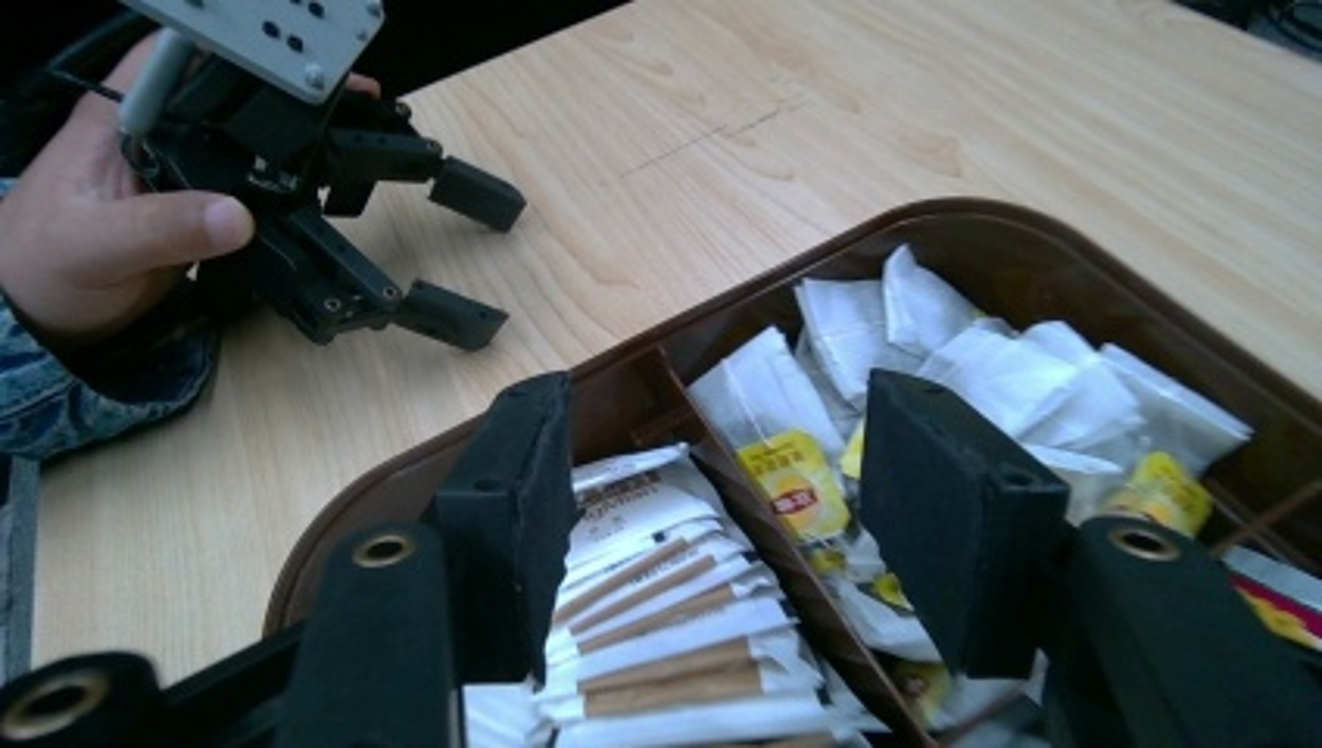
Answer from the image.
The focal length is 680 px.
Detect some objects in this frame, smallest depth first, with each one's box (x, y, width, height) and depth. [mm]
- white paper sugar packet: [536, 658, 287, 65]; 161 mm
- white paper sugar packet: [546, 589, 249, 100]; 175 mm
- white tea bag: [1023, 443, 103, 84]; 176 mm
- white paper sugar packet: [567, 555, 209, 99]; 183 mm
- white paper sugar packet: [1101, 343, 152, 134]; 184 mm
- yellow tea bag packet: [1101, 452, 112, 84]; 185 mm
- white paper sugar packet: [558, 517, 168, 81]; 191 mm
- yellow tea bag packet: [739, 430, 112, 112]; 199 mm
- white paper sugar packet: [564, 471, 156, 112]; 201 mm
- white paper sugar packet: [689, 327, 156, 134]; 209 mm
- white paper sugar packet: [571, 443, 118, 53]; 210 mm
- white paper sugar packet: [795, 277, 128, 134]; 214 mm
- brown plastic tray: [265, 199, 1057, 546]; 217 mm
- white paper sugar packet: [882, 246, 97, 112]; 219 mm

